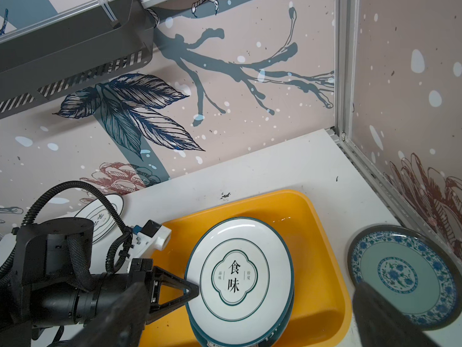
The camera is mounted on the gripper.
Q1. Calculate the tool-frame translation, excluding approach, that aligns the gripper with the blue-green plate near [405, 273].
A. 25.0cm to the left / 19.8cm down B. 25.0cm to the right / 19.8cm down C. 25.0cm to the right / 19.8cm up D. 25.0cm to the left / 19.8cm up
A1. B. 25.0cm to the right / 19.8cm down

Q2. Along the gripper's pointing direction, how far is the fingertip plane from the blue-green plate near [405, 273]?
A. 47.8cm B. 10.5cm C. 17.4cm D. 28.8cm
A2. C. 17.4cm

